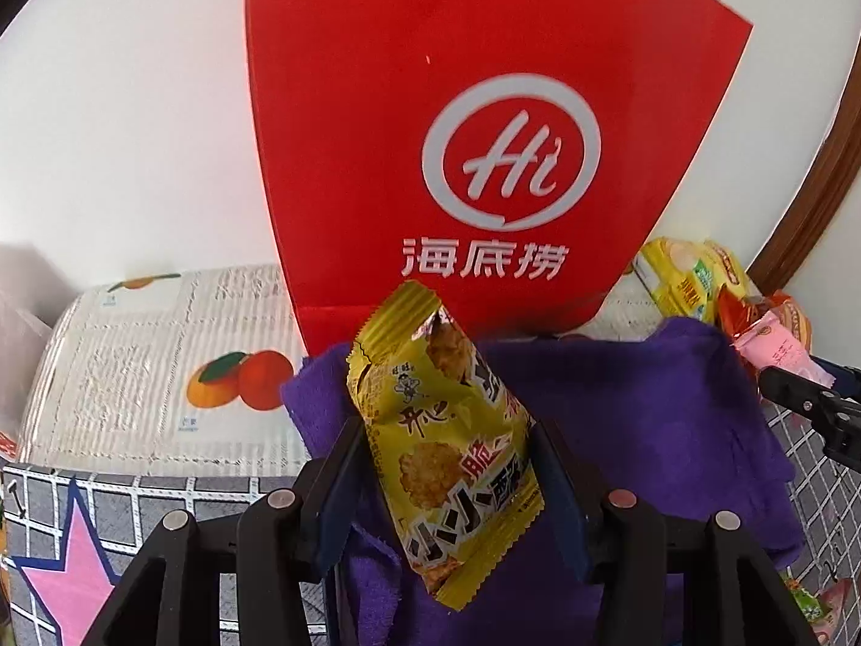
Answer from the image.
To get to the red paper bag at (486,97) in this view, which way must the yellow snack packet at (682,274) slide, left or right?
left
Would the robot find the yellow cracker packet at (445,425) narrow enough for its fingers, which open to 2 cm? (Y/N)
N.
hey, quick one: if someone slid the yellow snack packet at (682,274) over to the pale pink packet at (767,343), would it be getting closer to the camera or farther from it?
closer
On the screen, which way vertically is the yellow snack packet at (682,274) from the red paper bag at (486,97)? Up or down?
down
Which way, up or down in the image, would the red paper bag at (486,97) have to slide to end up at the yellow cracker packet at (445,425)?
down
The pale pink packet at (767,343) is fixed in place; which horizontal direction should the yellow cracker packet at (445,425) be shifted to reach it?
right
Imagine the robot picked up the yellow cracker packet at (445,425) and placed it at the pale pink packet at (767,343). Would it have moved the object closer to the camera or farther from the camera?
farther
